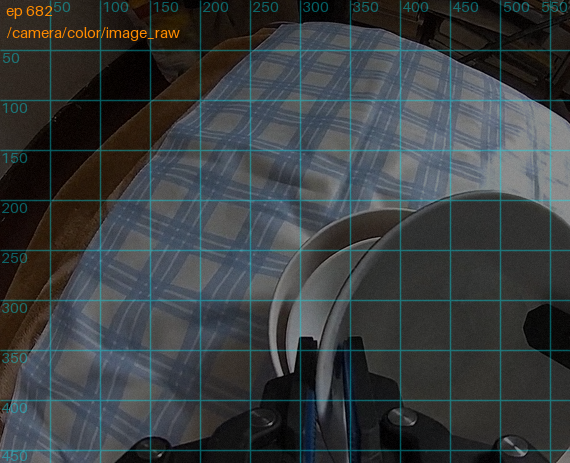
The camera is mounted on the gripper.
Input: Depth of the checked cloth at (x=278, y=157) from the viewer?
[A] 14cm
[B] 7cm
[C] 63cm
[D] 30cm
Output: D
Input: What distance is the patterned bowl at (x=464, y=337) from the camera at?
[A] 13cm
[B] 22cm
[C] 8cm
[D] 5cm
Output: A
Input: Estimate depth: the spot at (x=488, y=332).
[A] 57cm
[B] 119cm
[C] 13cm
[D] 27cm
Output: C
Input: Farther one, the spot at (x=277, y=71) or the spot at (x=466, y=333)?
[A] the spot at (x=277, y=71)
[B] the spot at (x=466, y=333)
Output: A
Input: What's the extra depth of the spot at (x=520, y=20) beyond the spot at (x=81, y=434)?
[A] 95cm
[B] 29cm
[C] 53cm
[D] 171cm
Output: C
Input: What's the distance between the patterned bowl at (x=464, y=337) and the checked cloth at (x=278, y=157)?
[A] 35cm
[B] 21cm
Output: B
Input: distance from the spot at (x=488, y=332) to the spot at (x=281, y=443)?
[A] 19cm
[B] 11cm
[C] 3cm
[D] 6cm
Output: B
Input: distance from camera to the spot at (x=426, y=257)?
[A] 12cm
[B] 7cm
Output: A
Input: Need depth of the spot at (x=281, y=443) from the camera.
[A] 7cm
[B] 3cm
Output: A
